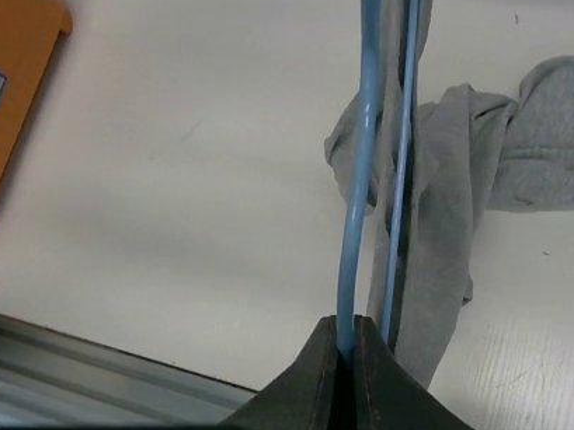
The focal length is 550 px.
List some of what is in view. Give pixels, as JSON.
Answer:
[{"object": "thin blue wire hanger", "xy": [358, 199]}]

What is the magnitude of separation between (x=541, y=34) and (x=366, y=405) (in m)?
0.547

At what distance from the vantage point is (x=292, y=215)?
545 millimetres

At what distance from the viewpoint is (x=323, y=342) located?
0.379 feet

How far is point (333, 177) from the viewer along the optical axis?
1.787 ft

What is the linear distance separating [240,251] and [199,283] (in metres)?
0.051

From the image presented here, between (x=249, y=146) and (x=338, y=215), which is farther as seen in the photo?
(x=249, y=146)

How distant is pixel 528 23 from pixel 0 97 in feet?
1.796

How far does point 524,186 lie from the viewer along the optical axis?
18.08 inches

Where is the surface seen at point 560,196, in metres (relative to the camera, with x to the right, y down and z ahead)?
(0.235, -0.017, 0.450)

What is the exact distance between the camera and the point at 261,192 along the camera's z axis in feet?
1.846

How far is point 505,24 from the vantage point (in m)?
0.542

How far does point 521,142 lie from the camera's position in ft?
1.522

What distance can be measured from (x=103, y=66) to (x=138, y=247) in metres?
0.231

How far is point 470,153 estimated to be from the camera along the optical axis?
0.470 m

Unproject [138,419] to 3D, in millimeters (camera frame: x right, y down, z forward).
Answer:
(-141, 195, 524)

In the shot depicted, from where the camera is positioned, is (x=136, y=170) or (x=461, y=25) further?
(x=136, y=170)

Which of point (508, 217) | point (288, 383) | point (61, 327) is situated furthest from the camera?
point (61, 327)
